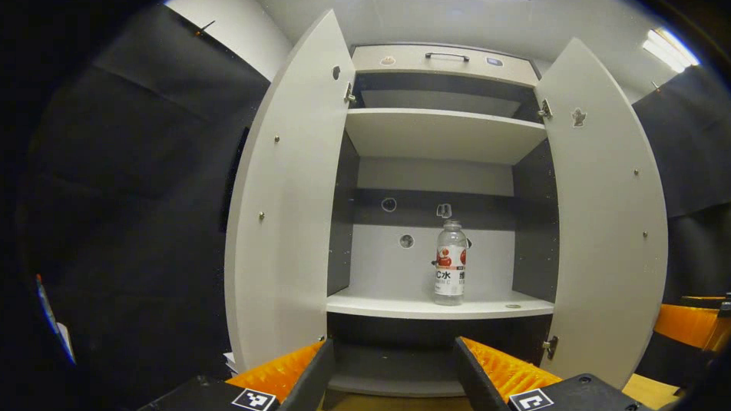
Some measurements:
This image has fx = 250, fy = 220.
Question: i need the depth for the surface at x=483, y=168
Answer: Approximately 65.2 cm.

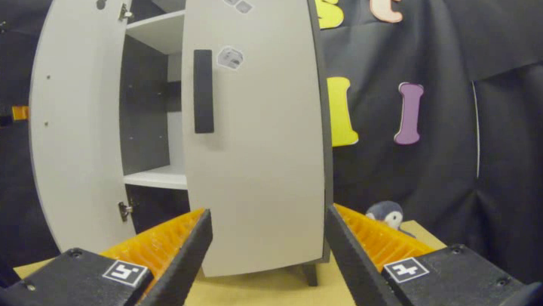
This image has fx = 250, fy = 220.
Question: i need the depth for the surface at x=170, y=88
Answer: Approximately 76.8 cm.

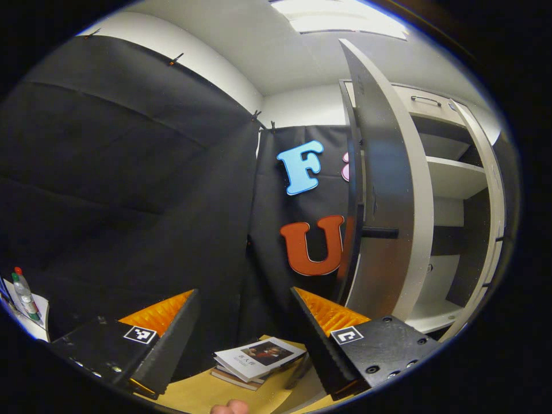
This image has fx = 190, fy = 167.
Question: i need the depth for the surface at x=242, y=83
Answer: Approximately 164.2 cm.

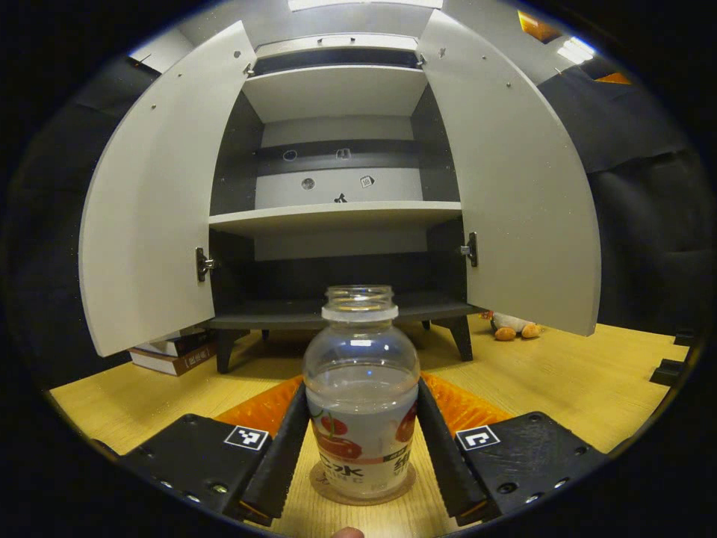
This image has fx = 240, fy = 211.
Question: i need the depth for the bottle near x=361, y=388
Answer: Approximately 9.5 cm.

